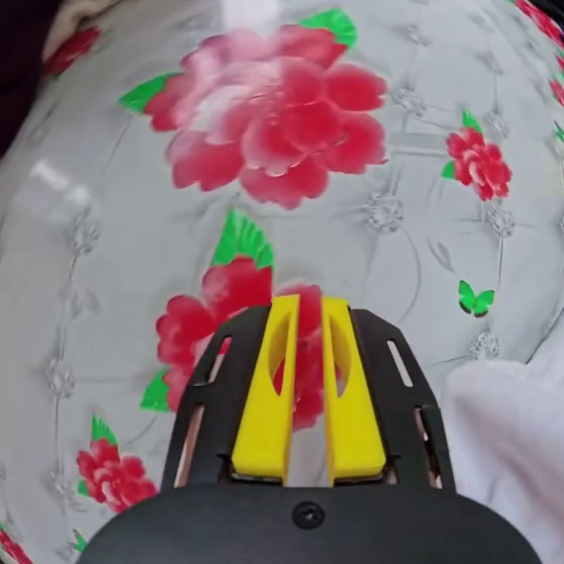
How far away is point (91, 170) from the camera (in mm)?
230

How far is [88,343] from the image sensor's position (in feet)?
0.715

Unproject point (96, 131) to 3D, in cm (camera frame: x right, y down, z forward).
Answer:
(-19.7, -15.7, 23.4)

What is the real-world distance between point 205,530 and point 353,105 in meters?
0.314

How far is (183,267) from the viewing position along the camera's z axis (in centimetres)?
22.5

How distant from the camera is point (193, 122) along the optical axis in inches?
9.27

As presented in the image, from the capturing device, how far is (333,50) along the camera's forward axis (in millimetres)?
248

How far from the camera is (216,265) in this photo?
22.5cm

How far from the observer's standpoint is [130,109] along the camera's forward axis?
236 millimetres

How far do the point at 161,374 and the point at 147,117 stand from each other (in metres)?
0.242

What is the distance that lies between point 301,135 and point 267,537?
270 mm

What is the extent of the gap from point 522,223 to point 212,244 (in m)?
0.330

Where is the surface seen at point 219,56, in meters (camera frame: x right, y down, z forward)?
(-0.074, -0.242, 0.244)

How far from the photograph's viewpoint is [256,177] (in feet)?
0.760

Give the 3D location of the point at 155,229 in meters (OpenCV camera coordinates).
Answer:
(-0.109, -0.046, 0.227)

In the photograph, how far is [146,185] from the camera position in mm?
229

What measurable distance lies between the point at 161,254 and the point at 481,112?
0.391 metres

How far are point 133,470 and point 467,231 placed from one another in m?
0.400
